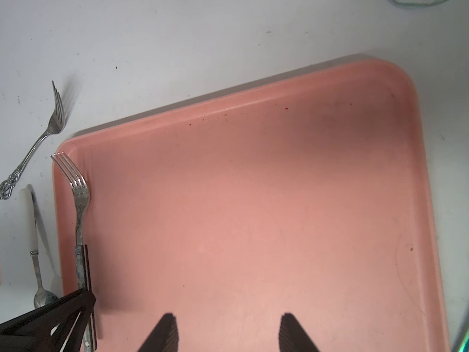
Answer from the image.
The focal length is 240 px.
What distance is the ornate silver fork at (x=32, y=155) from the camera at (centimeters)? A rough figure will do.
It's 33 centimetres away.
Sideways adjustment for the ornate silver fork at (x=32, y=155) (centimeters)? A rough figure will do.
Maybe 27 centimetres to the left.
